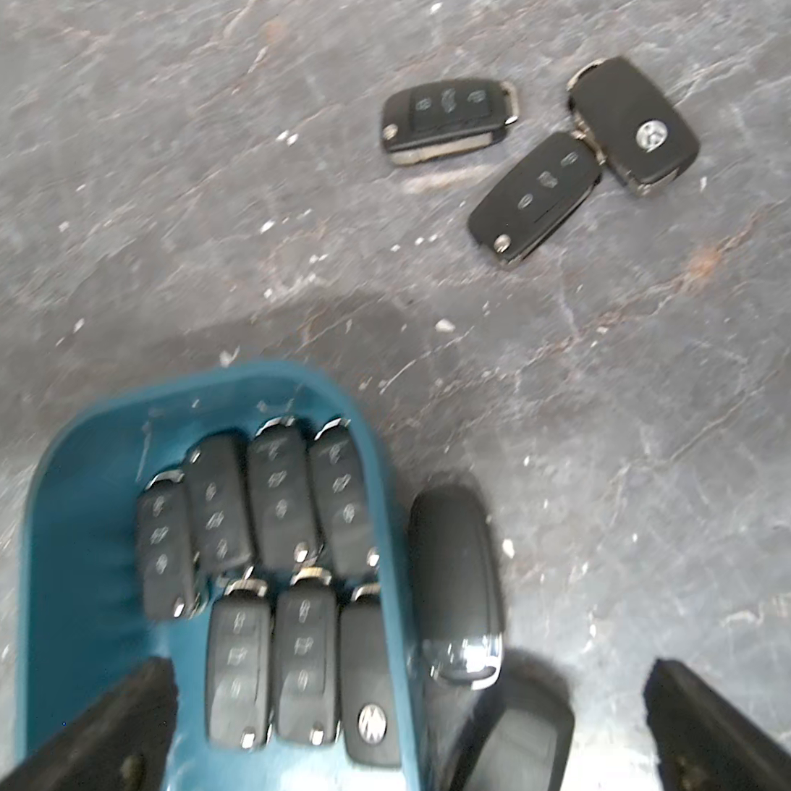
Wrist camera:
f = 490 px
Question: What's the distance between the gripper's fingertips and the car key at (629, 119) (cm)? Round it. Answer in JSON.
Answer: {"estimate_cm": 24}

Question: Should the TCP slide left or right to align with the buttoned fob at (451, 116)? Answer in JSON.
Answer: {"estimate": "right"}

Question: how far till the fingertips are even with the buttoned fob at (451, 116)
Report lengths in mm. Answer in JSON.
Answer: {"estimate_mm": 215}

